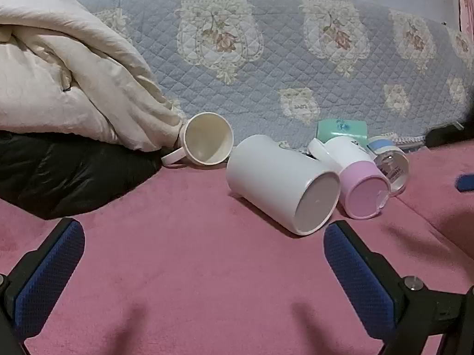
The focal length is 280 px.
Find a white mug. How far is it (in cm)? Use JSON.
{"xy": [207, 135], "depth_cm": 45.6}
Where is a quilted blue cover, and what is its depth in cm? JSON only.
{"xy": [276, 62], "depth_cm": 60.9}
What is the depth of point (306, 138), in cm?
57.5
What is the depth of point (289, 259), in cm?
23.1
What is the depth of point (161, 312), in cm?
16.9
